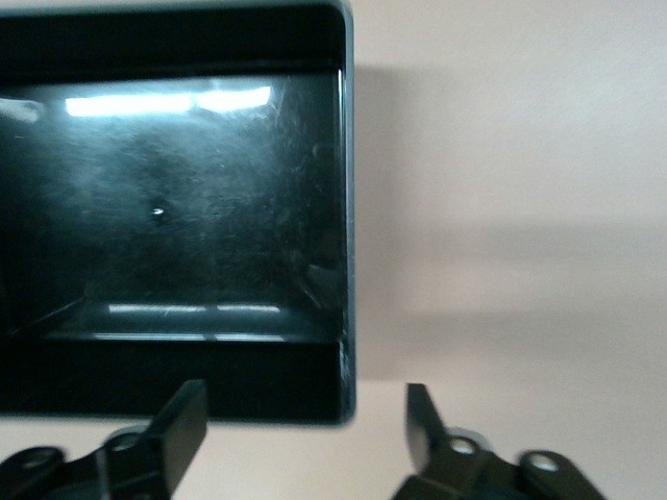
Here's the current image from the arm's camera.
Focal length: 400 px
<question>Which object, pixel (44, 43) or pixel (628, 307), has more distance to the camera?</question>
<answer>pixel (628, 307)</answer>
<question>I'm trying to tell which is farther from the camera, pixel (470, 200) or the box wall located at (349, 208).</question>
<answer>pixel (470, 200)</answer>
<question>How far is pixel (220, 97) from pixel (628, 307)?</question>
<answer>approx. 0.362 meters</answer>
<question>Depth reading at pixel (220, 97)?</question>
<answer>approx. 0.305 meters</answer>
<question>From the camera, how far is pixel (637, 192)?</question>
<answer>approx. 0.302 meters</answer>
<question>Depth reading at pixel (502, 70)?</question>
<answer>approx. 0.289 meters</answer>
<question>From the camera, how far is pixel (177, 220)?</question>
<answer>approx. 0.328 meters</answer>
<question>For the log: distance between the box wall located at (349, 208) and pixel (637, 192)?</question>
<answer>approx. 0.234 meters</answer>
